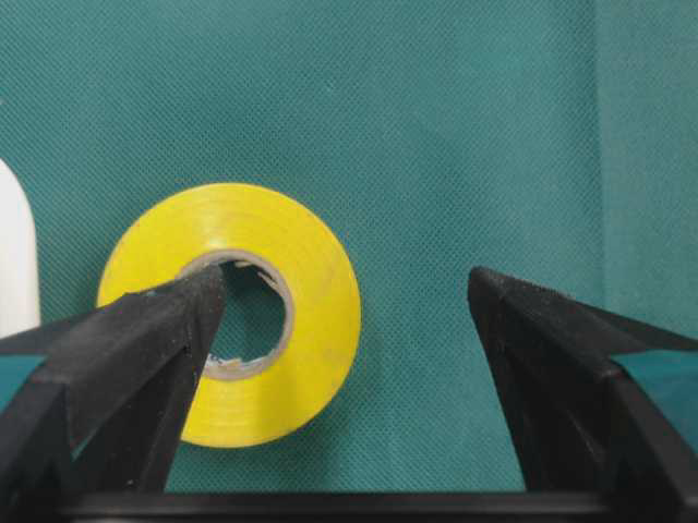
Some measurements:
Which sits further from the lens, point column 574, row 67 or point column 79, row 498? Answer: point column 574, row 67
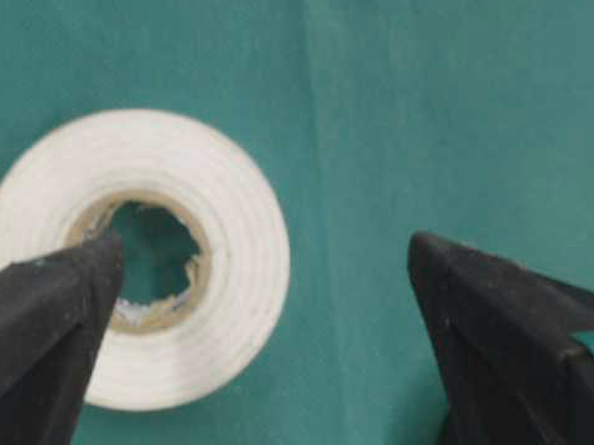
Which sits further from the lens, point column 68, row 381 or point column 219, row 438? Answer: point column 219, row 438
